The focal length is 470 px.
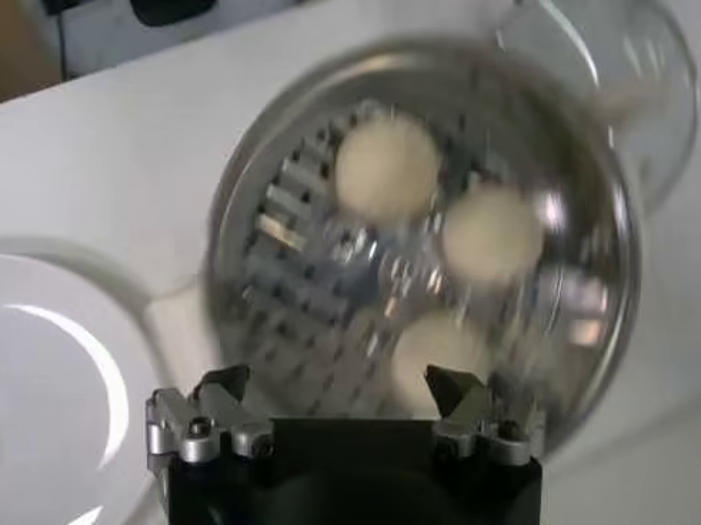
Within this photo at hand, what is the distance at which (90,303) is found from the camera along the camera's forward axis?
43.2 centimetres

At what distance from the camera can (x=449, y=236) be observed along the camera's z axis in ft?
1.200

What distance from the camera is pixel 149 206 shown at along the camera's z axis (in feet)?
1.507

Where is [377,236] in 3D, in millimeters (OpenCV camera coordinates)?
(20, -20, 364)

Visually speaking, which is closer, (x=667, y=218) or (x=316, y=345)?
(x=316, y=345)

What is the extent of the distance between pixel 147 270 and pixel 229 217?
0.196 meters

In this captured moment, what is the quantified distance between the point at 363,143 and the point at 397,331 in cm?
14.7

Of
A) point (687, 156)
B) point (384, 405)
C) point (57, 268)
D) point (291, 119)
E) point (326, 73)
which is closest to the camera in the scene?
point (326, 73)

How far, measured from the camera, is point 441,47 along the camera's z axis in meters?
0.299

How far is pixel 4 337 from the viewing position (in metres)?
0.426

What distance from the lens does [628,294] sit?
1.098 feet

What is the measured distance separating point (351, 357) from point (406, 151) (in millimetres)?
161

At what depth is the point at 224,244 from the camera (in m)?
0.308

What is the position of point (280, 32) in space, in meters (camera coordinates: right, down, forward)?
(-0.074, -0.242, 0.486)

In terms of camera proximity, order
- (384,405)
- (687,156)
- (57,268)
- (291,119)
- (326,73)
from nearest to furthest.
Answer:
(326,73) < (291,119) < (384,405) < (57,268) < (687,156)

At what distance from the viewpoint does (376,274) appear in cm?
36.6

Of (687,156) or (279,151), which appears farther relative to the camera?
(687,156)

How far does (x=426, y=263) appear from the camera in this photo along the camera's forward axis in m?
0.374

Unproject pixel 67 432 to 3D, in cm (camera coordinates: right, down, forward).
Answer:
(-28.4, 17.1, 44.5)

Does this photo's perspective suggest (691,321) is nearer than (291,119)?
No

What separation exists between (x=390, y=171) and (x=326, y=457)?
24.3 cm

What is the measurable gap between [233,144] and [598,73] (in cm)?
43.2

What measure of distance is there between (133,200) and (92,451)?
0.258 m
